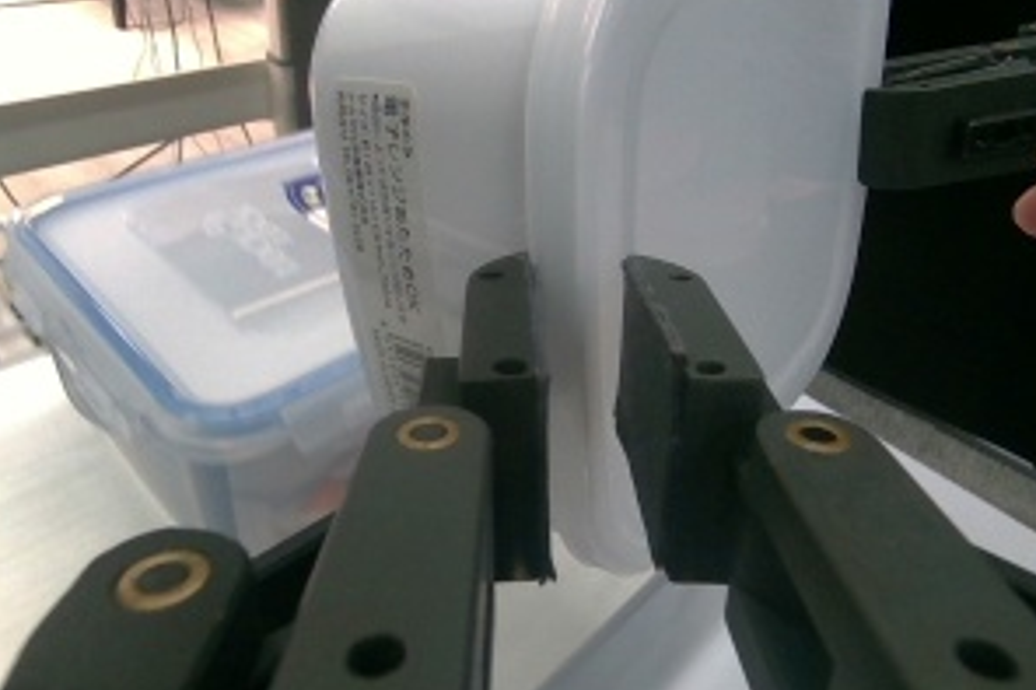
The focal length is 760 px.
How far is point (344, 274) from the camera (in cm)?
17.8
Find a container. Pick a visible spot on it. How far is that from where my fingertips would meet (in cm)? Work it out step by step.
Where the fingertips would meet: at (596, 353), depth: about 11.2 cm
Container: at (593, 78), depth: about 11.0 cm
Ahead = object depth - fingertip depth = 11.0 - 11.2 = -0.2 cm
Right of the fingertips: about -0.1 cm
Down from the fingertips: about -4.0 cm
Distance = sqrt(ahead^2 + right^2 + down^2) = sqrt((-0.2)^2 + (-0.1)^2 + (-4.0)^2) = 4.0 cm
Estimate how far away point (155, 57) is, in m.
2.137
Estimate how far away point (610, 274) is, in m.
0.127
